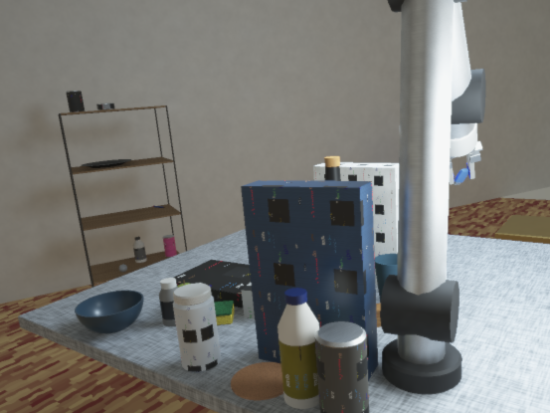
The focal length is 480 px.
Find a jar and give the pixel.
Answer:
(196, 327)

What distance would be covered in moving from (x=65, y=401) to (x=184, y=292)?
1.53 metres

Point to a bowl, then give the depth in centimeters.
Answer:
(109,307), 101.1 centimeters

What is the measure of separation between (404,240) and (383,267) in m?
0.25

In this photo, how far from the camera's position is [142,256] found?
273.7cm

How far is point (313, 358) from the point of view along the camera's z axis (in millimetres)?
639

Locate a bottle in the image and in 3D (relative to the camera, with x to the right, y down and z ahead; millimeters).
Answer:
[298, 351], at (32, 195, 631)

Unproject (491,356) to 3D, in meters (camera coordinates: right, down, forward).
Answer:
(0.342, 0.237, 0.733)

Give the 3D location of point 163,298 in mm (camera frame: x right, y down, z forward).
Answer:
(-218, 180, 934)

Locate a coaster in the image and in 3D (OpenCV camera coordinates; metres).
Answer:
(259, 381), at (-0.024, 0.268, 0.718)

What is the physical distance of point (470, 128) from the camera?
2.775 feet

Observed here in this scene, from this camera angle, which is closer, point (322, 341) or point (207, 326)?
point (322, 341)

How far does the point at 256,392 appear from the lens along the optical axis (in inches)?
27.20

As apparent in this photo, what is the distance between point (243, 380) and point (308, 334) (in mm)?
166

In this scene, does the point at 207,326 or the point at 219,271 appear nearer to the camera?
the point at 207,326

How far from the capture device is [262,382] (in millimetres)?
715

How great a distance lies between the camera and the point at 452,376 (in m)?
0.65

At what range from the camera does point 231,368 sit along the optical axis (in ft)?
2.53

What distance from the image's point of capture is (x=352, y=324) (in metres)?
0.62

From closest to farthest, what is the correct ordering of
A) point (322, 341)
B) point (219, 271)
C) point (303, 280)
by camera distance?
point (322, 341) → point (303, 280) → point (219, 271)

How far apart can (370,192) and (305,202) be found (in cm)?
9.3
